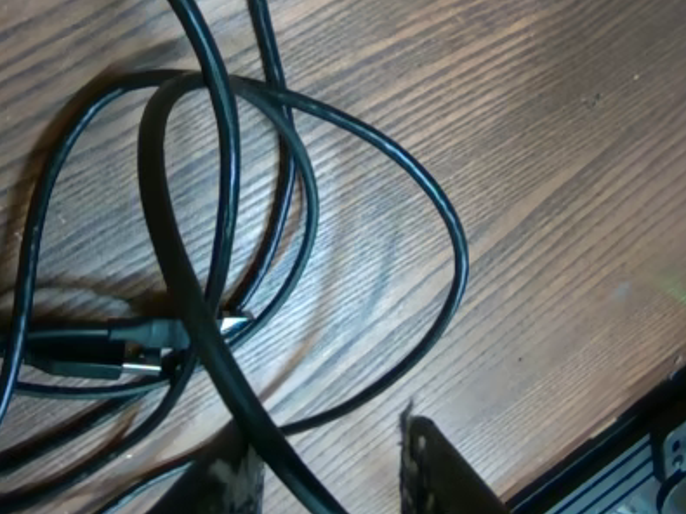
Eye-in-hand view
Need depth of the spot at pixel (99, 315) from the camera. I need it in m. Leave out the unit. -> 0.189
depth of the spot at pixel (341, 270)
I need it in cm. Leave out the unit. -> 22.1
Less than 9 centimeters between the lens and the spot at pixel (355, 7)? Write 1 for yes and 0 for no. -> 0
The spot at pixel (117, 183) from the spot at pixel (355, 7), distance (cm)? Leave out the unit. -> 9.2
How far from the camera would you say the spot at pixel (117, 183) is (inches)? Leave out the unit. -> 6.8
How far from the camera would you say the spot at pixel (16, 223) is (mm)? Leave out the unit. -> 165
